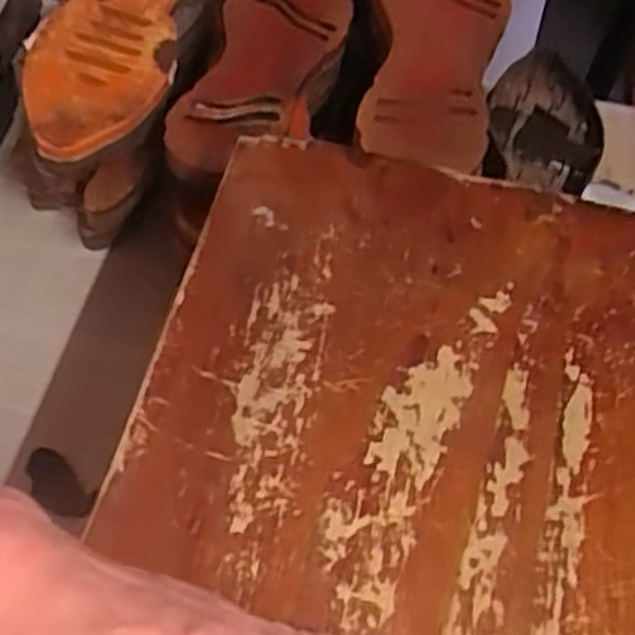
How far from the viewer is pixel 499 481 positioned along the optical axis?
1.289ft

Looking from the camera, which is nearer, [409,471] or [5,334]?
[409,471]

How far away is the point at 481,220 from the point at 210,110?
22.3cm

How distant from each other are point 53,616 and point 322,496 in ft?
0.481

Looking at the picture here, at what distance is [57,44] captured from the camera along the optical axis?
0.625m

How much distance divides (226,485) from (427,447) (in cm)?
9.5

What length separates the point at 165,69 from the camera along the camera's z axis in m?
0.623

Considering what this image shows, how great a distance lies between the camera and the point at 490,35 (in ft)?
2.175

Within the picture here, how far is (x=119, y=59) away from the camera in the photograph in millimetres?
619

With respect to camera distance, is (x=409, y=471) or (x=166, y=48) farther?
(x=166, y=48)

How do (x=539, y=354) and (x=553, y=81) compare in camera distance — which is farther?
(x=553, y=81)

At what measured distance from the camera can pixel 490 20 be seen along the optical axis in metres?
0.674

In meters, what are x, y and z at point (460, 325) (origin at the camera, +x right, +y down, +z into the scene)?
(0.073, 0.004, 0.435)

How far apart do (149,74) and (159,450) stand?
32.2cm

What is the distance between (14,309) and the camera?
2.140 feet

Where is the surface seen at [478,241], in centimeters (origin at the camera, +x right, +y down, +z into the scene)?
(8.8, -4.2, 46.8)

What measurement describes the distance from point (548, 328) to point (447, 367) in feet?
0.197

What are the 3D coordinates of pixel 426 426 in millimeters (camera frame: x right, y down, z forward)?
(51, 51, 405)

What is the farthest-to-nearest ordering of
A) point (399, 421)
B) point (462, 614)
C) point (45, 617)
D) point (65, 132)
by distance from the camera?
1. point (65, 132)
2. point (399, 421)
3. point (462, 614)
4. point (45, 617)

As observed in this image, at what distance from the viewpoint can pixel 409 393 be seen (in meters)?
0.414

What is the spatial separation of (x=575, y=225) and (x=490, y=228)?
0.049m

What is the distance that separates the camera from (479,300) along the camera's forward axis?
44.6 cm

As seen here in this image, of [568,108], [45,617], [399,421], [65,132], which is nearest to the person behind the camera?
[45,617]
